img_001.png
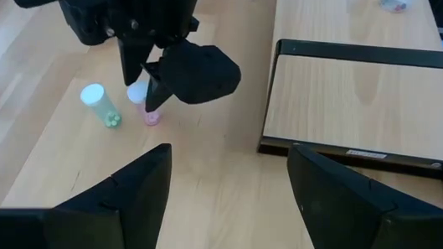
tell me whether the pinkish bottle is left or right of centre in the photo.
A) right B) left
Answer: B
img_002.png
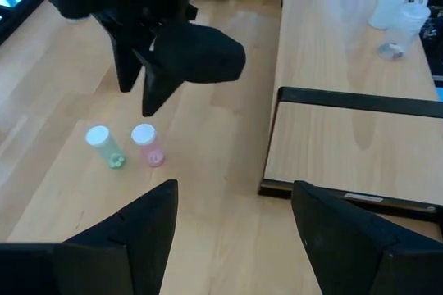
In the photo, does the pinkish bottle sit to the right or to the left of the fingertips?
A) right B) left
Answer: B
